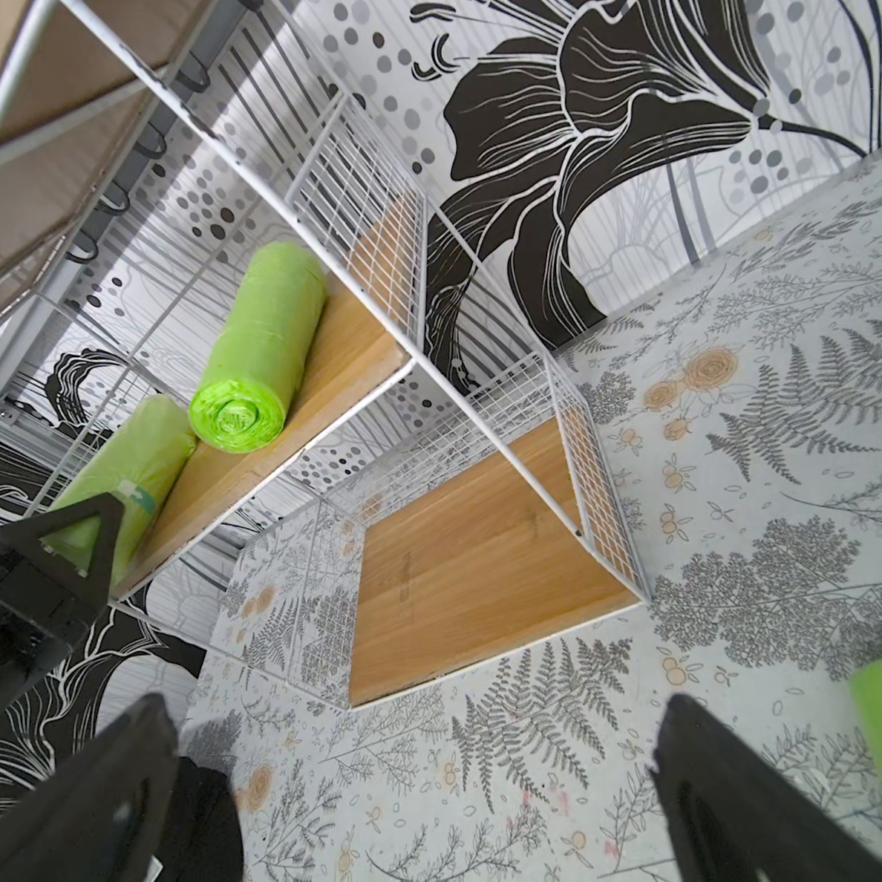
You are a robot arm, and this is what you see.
- measured fingertip distance to the green floor roll @ [240, 404]: 0.189 m.
